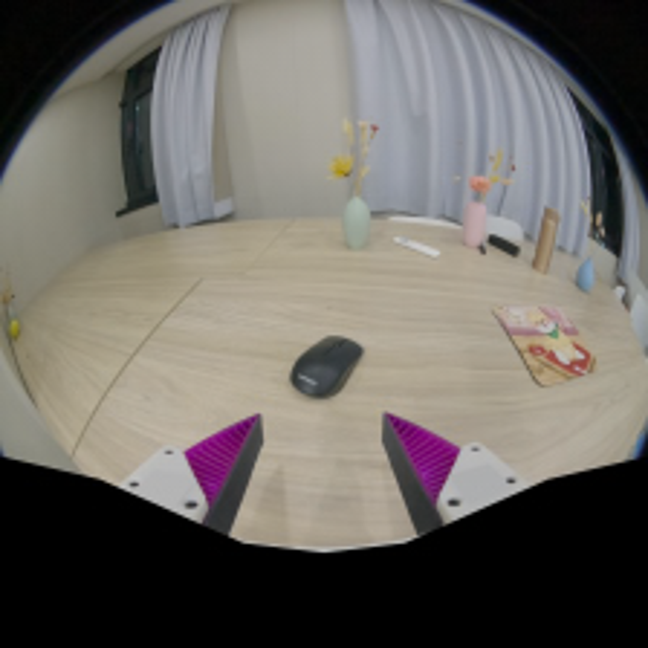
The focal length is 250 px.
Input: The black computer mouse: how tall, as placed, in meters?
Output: 0.033
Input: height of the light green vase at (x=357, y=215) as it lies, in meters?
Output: 0.128
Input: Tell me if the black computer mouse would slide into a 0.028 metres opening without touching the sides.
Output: No.
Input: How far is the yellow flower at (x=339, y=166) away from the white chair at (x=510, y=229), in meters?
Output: 1.152
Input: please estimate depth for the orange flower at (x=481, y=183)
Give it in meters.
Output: 0.508
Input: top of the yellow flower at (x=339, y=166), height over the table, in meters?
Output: 0.230
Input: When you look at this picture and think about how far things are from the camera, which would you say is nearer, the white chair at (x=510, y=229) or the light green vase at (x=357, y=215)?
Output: light green vase
